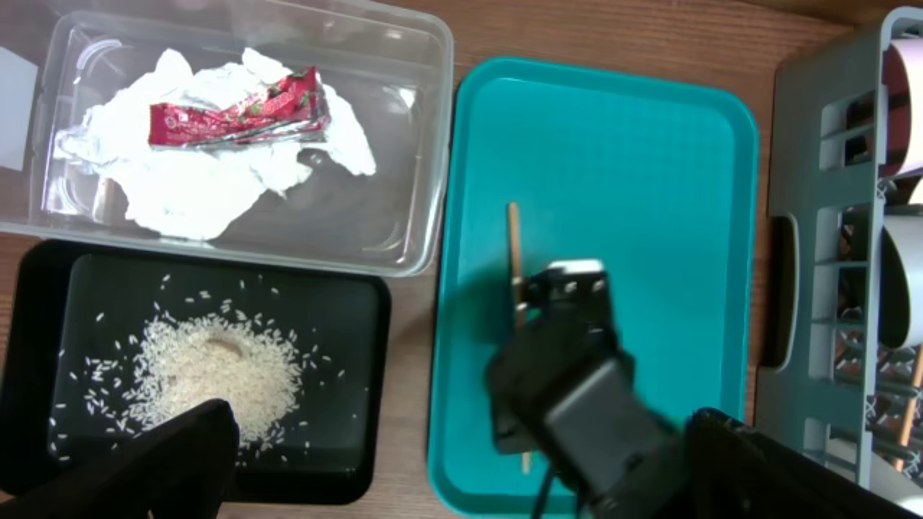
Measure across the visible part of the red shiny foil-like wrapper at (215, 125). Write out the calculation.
Actual size ~ 13.3 cm
Edges: (148, 141), (324, 101)
Size in pixels = sqrt((324 - 148)**2 + (141 - 101)**2) = 180 px
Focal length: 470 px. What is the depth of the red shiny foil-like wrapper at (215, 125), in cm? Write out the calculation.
Depth = focal length * actual size / size in pixels = 470 * 13.3 / 180 = 34.7 cm
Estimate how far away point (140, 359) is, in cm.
38.0
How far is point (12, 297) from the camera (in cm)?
36.6
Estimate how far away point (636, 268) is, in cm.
45.4
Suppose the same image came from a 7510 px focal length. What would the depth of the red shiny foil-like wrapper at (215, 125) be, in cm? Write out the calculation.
Depth = focal length * actual size / size in pixels = 7510 * 13.3 / 180 = 554.9 cm
